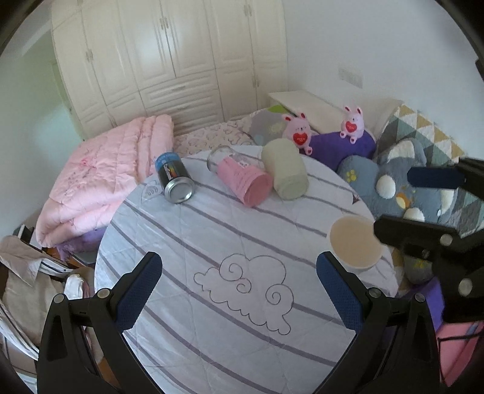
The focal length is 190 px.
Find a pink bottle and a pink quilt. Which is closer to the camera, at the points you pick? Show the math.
Pink bottle: at (246, 179), depth ≈ 30.2 cm
Pink quilt: at (108, 166), depth ≈ 82.4 cm
Compare the depths: 30.2 < 82.4
Answer: pink bottle
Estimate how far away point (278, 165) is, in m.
0.320
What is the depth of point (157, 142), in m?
1.040
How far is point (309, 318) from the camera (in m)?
0.195
